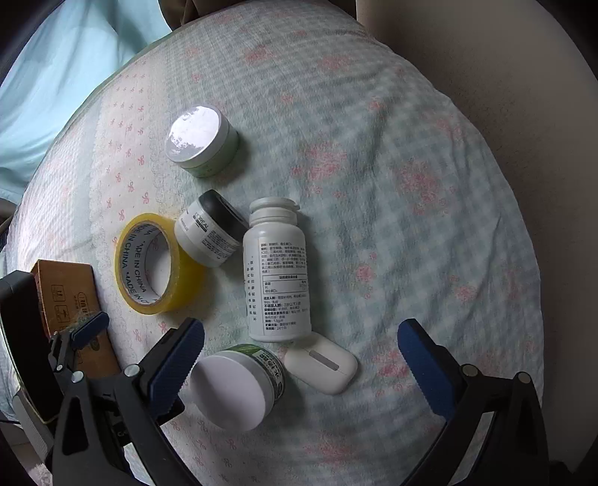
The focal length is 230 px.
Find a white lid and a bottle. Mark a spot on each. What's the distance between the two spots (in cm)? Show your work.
White lid: pixel (231, 388), depth ~ 14.4 cm
Bottle: pixel (275, 262), depth ~ 15.7 cm
Difference across the image ~ 10.0 cm
Depth difference = 15.7 - 14.4 = 1.3 cm
Straight-line distance = sqrt(difference across the image**2 + depth difference**2) = sqrt(10.0**2 + 1.3**2) = 10.1 cm
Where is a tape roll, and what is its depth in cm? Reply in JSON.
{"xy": [185, 277], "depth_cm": 18.1}
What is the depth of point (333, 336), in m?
0.184
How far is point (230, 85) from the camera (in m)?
0.223
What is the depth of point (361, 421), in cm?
16.8
